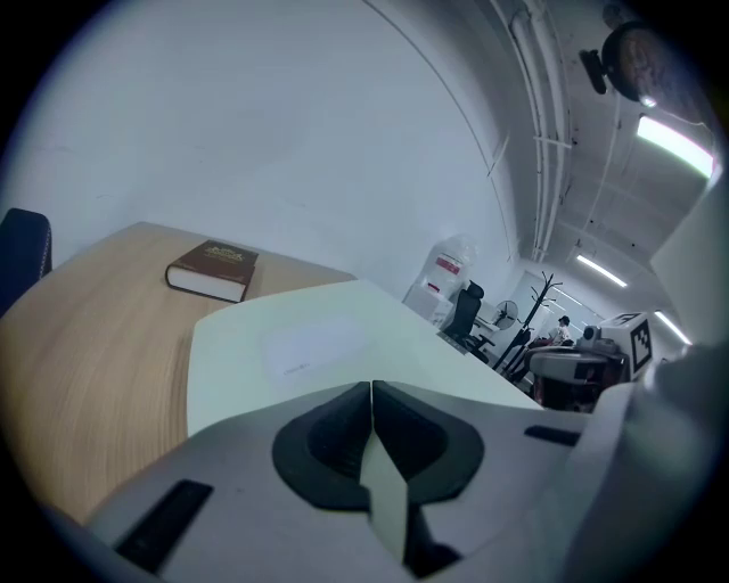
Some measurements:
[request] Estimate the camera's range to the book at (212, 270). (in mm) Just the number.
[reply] 269
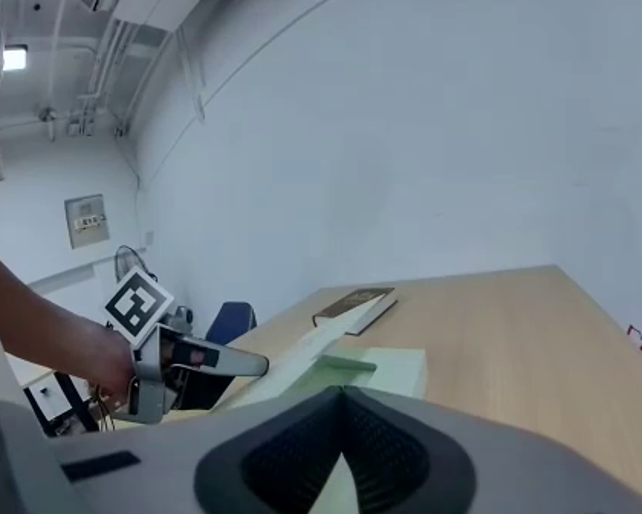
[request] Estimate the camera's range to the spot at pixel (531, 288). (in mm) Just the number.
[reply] 461
